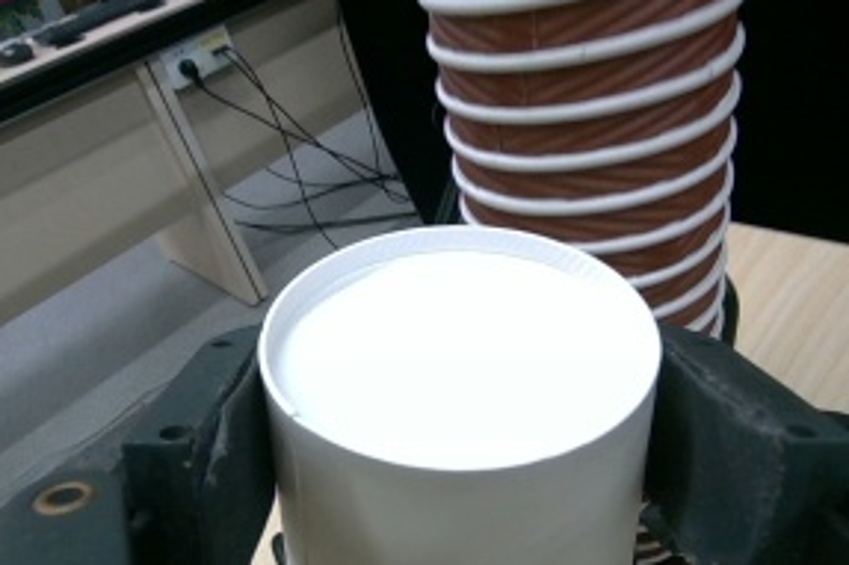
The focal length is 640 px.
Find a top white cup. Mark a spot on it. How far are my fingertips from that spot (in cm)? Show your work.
Where the fingertips would meet: pixel (462, 365), depth ≈ 11.4 cm
Top white cup: pixel (462, 412), depth ≈ 8.0 cm
Ahead = object depth − fingertip depth = 8.0 − 11.4 = -3.4 cm
Right of the fingertips ≈ -0.3 cm
Down from the fingertips ≈ 0.4 cm
Distance = √(ahead² + right² + down²) = √((-3.4)² + (-0.3)² + 0.4²) = 3.4 cm
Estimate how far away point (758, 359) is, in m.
0.375
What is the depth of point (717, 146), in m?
0.177
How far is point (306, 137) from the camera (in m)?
1.639
